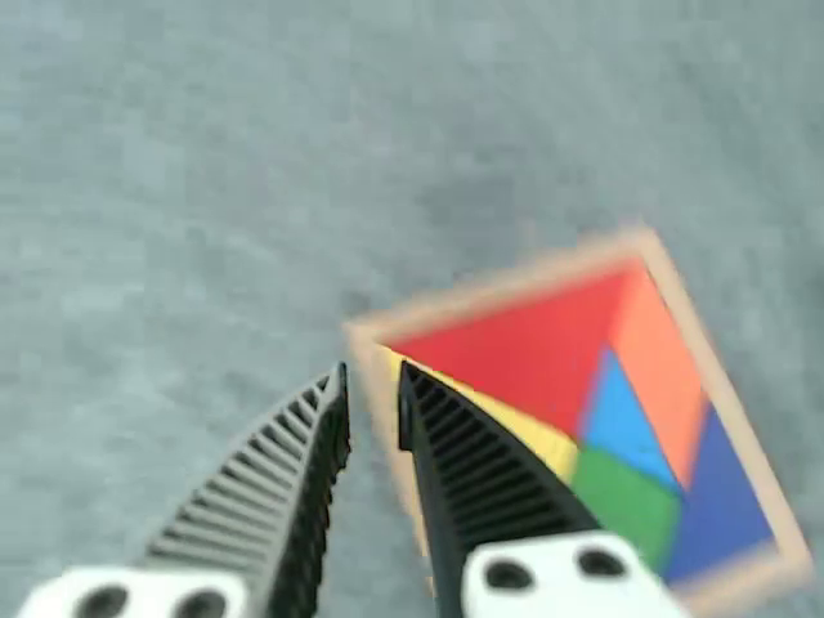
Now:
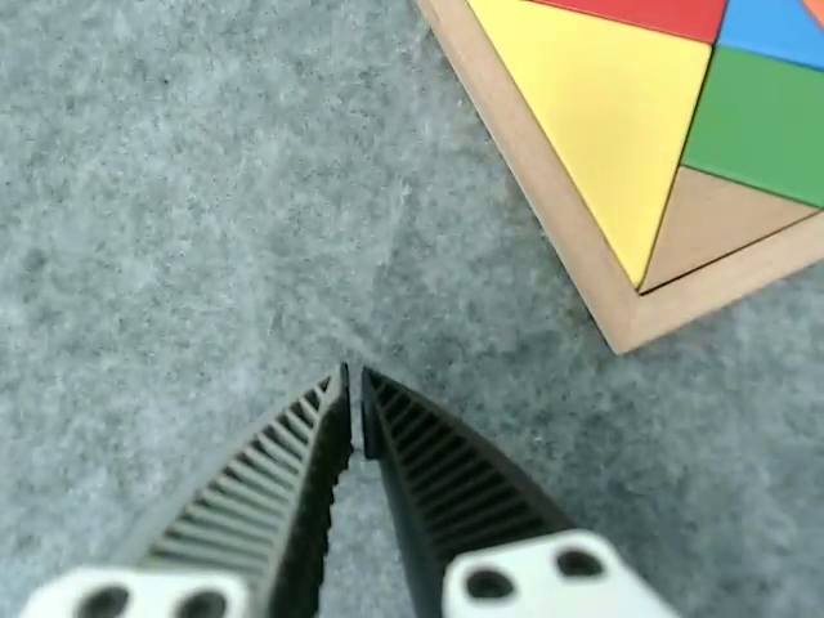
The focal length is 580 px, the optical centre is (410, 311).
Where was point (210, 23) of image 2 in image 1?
[158, 325]
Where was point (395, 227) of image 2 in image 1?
hidden
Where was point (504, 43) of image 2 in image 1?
hidden
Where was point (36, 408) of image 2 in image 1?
out of view
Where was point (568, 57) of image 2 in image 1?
hidden
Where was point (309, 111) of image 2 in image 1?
[238, 429]
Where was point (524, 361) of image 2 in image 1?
out of view
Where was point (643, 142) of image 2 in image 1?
hidden
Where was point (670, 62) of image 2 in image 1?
[541, 449]
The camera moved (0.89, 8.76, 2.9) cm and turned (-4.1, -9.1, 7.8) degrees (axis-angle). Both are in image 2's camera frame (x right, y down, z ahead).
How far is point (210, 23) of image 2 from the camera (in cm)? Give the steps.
Match in image 1: (158, 325)
Lens distortion: small
With the camera's turn undone = (158, 325) rotated by (4.1, 9.1, -7.8) degrees = (262, 310)
Disparity in y = 310 - 23 = 287 px
Pixels from centre = 310 - 311 = -1 px
Depth = (focal length * move down - pixels from centre * move ahead) / disparity = (580 * 8.76 - (-1) * 2.9) / 287 = (5080.8 - (-2.9)) / 287 = 5083.7 / 287 = 17.7 cm
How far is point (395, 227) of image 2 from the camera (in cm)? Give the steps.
Match in image 1: hidden, so can't triangulate
Depth by eye ≈ 15.9 cm
